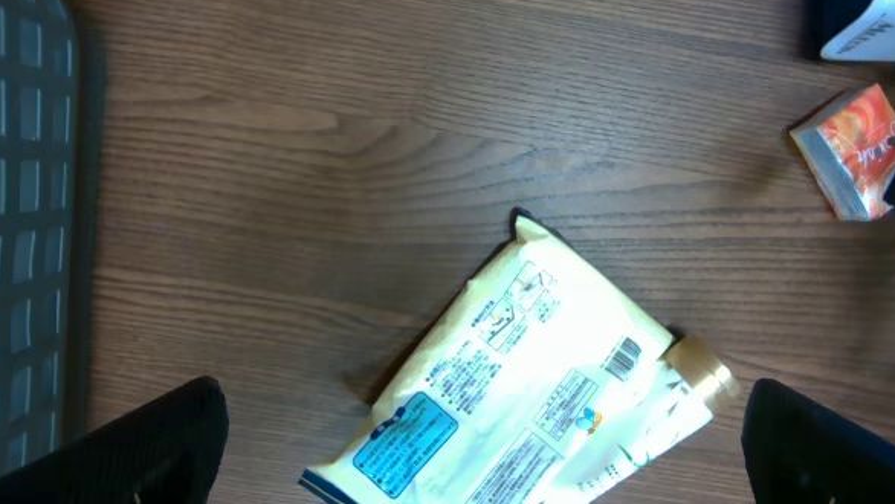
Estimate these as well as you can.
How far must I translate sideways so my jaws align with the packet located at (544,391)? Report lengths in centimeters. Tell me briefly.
It's 4.2 cm right.
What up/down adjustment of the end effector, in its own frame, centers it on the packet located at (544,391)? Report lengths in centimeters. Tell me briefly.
Move 15.4 cm down.
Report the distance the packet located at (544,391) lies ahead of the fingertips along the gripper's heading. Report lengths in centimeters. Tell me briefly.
The packet located at (544,391) is 16.2 cm ahead.
